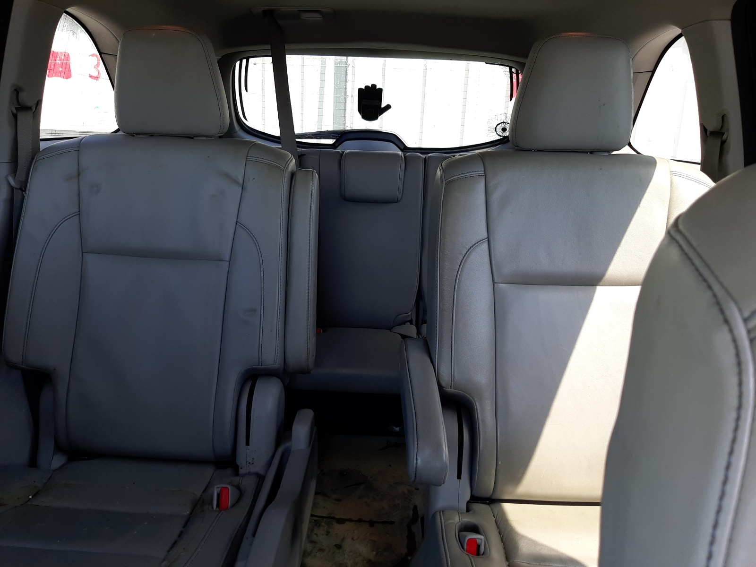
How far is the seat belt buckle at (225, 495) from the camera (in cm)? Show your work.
Opposite edges: (224, 483), (224, 510)
True size ≈ 4.5 cm
Size in pixels = 510 - 483 = 27 px
Focal length ≈ 570 px
Depth = focal length × true size / size in pixels = 570 × 4.5 / 27 = 95.0 cm
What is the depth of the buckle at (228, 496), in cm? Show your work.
Opposite edges: (223, 484), (223, 510)
True size ≈ 4.5 cm
Size in pixels = 510 - 484 = 26 px
Depth = focal length × true size / size in pixels = 570 × 4.5 / 26 = 98.7 cm
